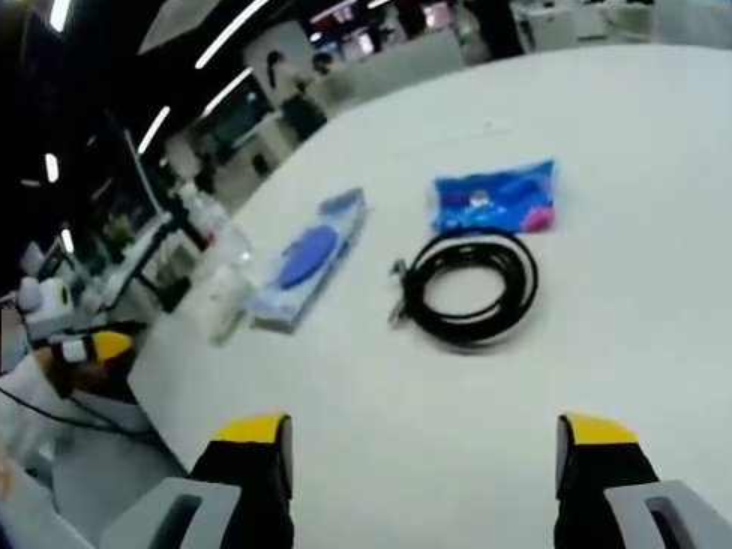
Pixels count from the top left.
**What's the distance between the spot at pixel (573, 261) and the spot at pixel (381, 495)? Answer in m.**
Around 0.227 m, point to point.

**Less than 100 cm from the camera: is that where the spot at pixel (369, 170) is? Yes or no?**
yes

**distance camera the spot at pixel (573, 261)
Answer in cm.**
About 21.3 cm.

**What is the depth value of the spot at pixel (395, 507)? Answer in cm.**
The camera is 16.3 cm from the spot at pixel (395, 507).

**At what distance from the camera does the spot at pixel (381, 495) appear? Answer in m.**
The camera is 0.173 m from the spot at pixel (381, 495).

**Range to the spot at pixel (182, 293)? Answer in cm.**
Maybe 64.1 cm.

